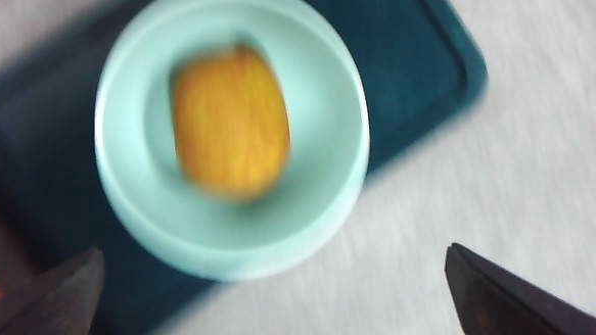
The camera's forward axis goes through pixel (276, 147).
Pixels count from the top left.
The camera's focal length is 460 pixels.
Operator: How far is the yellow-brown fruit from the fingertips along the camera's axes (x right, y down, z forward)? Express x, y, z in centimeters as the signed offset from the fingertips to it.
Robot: (-2.3, -4.2, 10.0)
